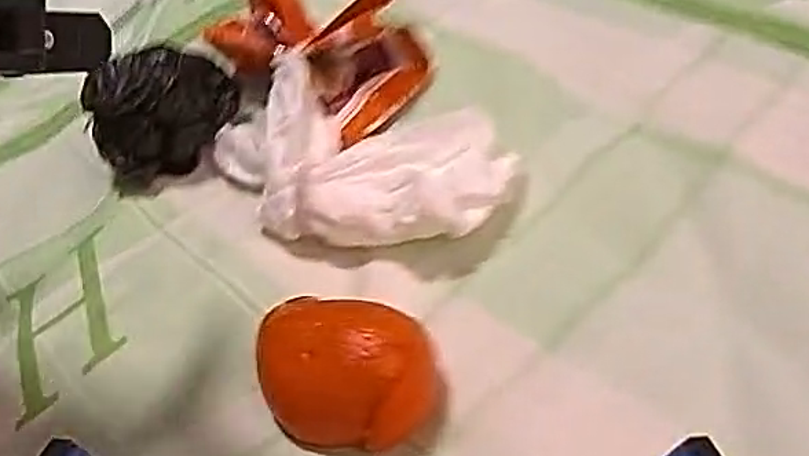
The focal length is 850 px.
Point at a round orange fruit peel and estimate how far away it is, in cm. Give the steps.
Location: (344, 374)
Opposite edges: (256, 372), (444, 384)
Apparent size = √((444 − 256)² + (384 − 372)²) = 188 px
True size ≈ 6.0 cm
Depth = focal length × true size / apparent size = 850 × 6.0 / 188 = 27.1 cm
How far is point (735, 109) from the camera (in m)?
0.344
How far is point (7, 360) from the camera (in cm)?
30.9
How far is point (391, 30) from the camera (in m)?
0.385
